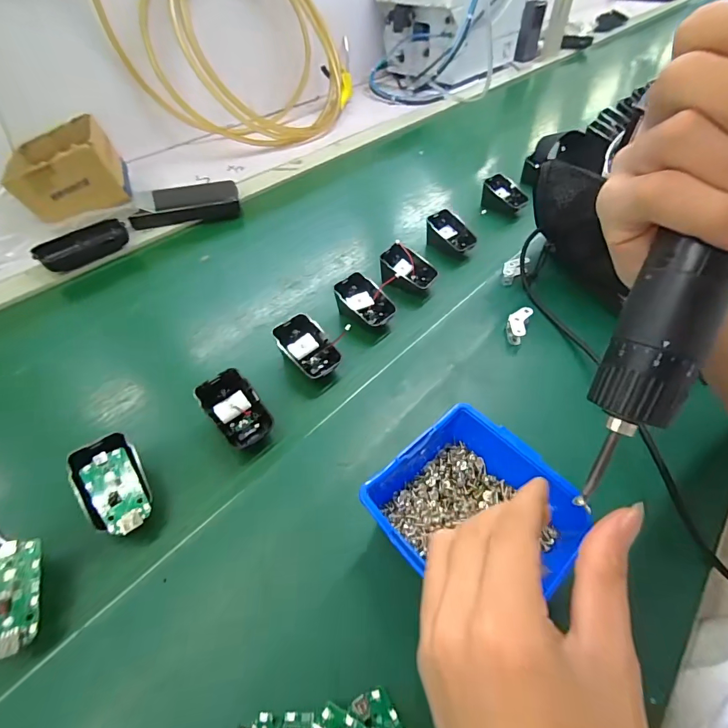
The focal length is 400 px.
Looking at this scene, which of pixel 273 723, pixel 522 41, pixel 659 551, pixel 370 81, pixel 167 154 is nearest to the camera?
pixel 273 723

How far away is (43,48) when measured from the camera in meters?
0.607

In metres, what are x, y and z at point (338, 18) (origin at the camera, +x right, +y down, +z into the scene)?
(-0.064, -0.865, 0.992)

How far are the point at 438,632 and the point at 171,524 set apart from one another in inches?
9.34

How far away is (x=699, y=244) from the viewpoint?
0.492 feet

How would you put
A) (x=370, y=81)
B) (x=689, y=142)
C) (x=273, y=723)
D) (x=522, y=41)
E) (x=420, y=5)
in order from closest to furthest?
1. (x=689, y=142)
2. (x=273, y=723)
3. (x=420, y=5)
4. (x=370, y=81)
5. (x=522, y=41)

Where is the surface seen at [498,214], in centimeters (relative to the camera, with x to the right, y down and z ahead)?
(20.8, -23.2, 61.4)

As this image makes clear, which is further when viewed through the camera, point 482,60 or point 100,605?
point 482,60

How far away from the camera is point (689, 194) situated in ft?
0.476

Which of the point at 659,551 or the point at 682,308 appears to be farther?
the point at 659,551

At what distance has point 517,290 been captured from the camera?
485 mm

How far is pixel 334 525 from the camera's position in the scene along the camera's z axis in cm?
29.6

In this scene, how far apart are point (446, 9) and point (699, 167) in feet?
3.450

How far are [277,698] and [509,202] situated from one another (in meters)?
0.645

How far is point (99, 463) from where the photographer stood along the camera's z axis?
0.988ft

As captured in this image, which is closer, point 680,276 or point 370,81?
point 680,276

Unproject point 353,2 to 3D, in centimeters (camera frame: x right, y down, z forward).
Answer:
(-2.7, -89.3, 97.8)

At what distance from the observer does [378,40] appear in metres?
1.086

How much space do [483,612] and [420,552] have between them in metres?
0.123

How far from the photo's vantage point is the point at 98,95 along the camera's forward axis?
686 mm

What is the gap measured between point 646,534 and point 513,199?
1.596 ft

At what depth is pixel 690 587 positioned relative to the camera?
0.941 feet

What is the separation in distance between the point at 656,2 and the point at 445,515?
2.716 m
